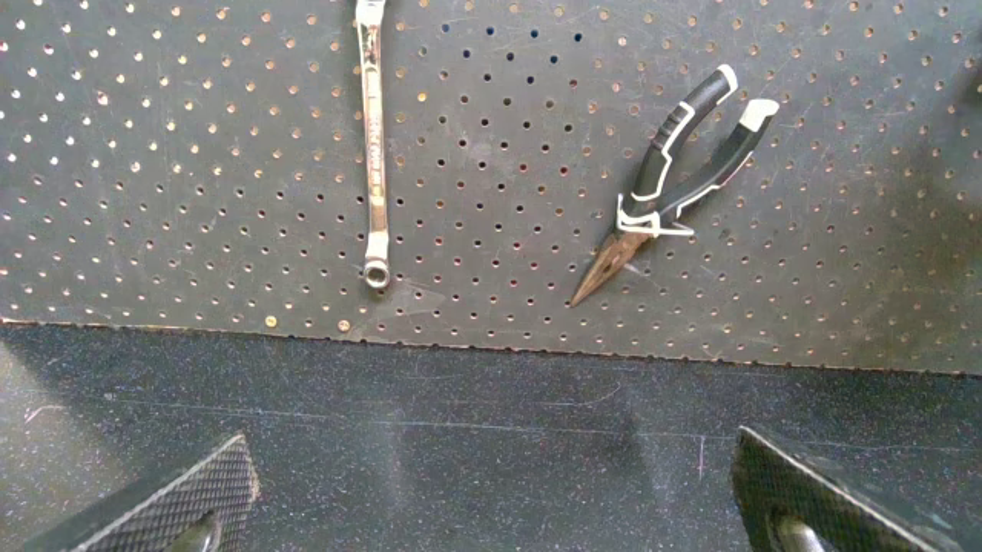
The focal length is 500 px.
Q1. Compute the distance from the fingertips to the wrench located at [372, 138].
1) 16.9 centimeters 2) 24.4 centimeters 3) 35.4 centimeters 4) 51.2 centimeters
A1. 2

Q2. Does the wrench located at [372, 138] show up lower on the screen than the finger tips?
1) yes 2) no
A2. 2

